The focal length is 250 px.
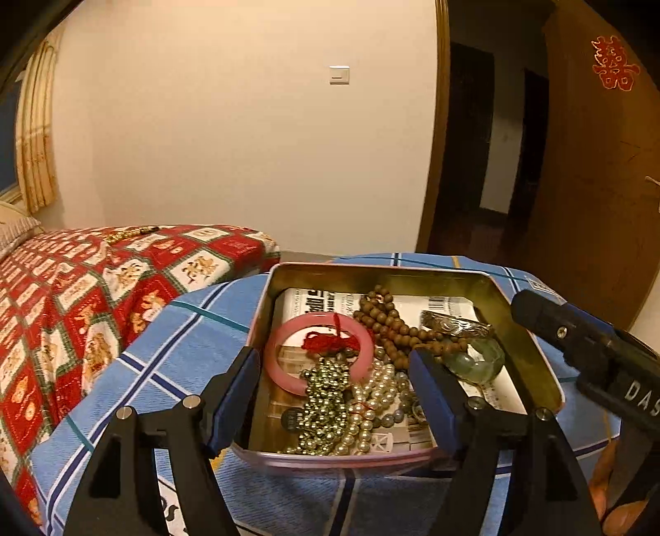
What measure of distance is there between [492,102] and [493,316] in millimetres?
3051

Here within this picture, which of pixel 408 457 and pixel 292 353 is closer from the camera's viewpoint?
pixel 408 457

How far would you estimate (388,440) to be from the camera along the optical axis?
0.437 feet

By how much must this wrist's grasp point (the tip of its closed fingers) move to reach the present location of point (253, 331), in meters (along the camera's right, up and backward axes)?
(-0.047, 0.006, -0.016)

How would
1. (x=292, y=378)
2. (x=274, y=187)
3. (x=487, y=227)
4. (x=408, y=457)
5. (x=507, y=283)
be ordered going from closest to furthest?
(x=408, y=457), (x=292, y=378), (x=507, y=283), (x=274, y=187), (x=487, y=227)

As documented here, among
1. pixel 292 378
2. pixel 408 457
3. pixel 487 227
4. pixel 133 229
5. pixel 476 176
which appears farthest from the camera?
pixel 487 227

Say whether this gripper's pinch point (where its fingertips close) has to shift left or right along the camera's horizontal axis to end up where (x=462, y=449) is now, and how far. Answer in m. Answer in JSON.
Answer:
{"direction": "right", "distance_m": 0.038}

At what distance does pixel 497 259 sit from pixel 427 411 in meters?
2.475

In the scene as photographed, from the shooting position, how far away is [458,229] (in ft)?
8.031

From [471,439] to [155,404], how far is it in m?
0.181

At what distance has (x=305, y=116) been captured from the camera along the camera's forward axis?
3.216 feet

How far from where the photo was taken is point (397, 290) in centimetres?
22.6

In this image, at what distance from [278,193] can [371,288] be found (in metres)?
1.131

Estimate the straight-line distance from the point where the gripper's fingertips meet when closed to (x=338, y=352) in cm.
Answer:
5.3

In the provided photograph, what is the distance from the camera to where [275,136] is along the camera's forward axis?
3.422 feet

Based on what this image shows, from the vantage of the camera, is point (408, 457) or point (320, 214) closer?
point (408, 457)

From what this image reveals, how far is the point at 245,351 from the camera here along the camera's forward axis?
0.345ft

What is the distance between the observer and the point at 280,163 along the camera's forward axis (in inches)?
44.15

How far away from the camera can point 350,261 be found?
0.300 m

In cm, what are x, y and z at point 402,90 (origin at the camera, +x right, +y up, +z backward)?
(31.3, 86.3, -85.8)

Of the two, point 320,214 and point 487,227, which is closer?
point 320,214

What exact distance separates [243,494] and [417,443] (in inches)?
4.31

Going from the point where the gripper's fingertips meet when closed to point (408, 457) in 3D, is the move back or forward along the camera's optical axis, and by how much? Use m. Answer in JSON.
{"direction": "back", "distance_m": 0.038}

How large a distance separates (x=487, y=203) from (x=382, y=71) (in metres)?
2.355

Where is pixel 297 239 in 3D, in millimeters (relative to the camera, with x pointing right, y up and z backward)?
(-188, 240, -1347)

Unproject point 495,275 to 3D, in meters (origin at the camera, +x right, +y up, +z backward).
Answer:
(0.205, 0.011, -0.273)

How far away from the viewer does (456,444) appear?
0.058 metres
